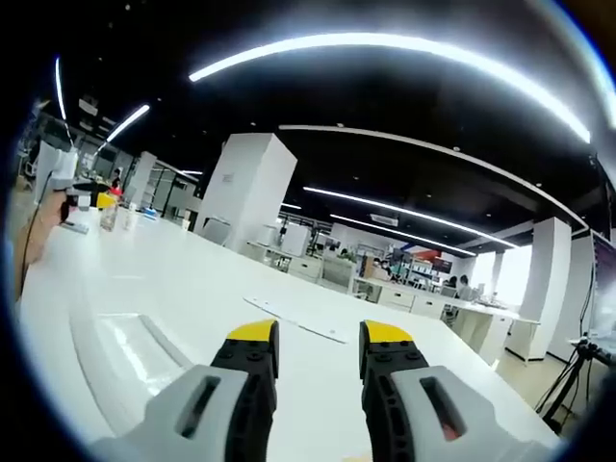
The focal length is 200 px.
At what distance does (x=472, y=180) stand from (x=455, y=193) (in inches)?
23.32

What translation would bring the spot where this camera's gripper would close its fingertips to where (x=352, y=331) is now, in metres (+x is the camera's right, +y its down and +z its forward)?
(0.086, 0.233, 0.422)

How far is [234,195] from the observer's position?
3095 millimetres

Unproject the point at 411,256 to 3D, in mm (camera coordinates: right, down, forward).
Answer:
(2277, 544, 4675)

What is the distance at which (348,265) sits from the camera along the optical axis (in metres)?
2.21

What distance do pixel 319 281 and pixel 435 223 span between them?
11.613ft

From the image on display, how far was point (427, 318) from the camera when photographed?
3.163 ft

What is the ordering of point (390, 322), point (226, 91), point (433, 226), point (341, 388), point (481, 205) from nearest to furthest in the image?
point (341, 388) < point (390, 322) < point (226, 91) < point (481, 205) < point (433, 226)

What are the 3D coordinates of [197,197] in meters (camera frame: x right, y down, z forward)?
(-2.428, -0.734, 3.475)

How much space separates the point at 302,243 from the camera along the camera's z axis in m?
2.76

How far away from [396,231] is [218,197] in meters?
4.07

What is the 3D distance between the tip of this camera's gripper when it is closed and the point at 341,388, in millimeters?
237

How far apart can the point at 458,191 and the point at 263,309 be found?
3887 millimetres

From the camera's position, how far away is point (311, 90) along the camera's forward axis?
217.5 centimetres

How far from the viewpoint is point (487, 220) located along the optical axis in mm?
3472

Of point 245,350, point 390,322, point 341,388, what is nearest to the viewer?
point 245,350

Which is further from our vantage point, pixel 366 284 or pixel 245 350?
pixel 366 284

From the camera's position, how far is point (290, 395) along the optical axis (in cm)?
21.7

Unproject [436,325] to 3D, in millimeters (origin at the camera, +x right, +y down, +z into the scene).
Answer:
(580, 454, 816)

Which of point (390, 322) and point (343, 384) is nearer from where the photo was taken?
point (343, 384)

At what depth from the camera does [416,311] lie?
2.07 m

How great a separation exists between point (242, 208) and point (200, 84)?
7.565ft

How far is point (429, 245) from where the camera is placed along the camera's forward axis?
4703 millimetres

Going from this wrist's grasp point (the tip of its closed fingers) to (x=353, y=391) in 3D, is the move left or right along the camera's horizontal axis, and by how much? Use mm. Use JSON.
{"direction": "right", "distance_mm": 44}

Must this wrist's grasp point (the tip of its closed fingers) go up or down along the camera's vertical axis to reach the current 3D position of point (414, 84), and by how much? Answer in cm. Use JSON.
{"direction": "up", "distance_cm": 168.3}

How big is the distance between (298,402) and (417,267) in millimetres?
5186

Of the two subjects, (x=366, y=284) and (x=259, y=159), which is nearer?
(x=366, y=284)
